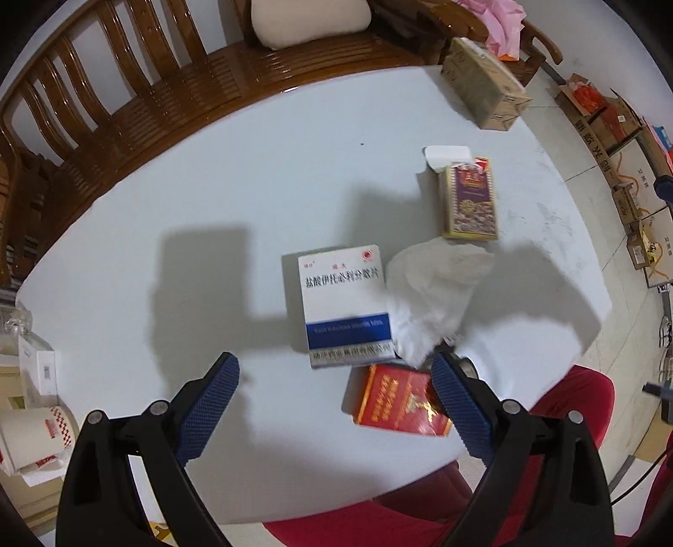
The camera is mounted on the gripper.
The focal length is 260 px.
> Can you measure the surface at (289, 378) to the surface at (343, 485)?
12.6 centimeters.
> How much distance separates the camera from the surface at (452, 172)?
20.5 centimeters.
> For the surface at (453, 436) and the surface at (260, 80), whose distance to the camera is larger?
The surface at (260, 80).
